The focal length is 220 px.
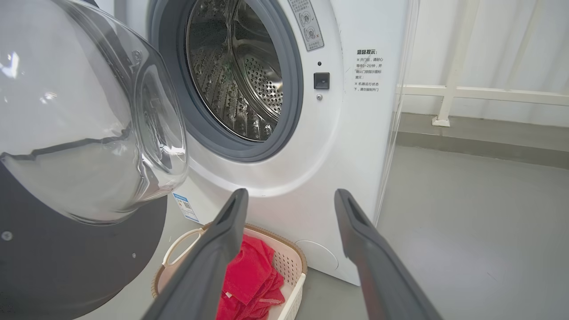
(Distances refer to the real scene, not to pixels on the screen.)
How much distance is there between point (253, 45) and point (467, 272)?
3.031 feet

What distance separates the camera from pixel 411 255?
608mm

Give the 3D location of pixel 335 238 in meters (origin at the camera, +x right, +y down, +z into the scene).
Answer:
(0.108, 0.127, 0.459)

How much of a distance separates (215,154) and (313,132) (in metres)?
0.265

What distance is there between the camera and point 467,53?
3.215 feet

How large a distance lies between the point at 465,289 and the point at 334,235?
0.374 metres

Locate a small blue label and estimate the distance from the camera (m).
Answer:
(184, 207), 0.735 m

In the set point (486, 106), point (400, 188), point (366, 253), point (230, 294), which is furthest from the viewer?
point (486, 106)

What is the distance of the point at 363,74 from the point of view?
0.268 metres

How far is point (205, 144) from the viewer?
1.706ft

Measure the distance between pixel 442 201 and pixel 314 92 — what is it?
28.10 inches

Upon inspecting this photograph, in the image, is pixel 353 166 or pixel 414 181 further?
pixel 414 181

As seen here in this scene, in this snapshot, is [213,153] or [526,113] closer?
[213,153]

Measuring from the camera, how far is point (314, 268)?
0.569 metres

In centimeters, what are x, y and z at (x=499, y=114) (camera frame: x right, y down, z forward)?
(111.9, -33.1, 107.9)

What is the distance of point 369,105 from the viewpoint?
285 mm

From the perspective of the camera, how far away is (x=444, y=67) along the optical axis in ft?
3.426

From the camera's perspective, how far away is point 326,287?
1.826 feet
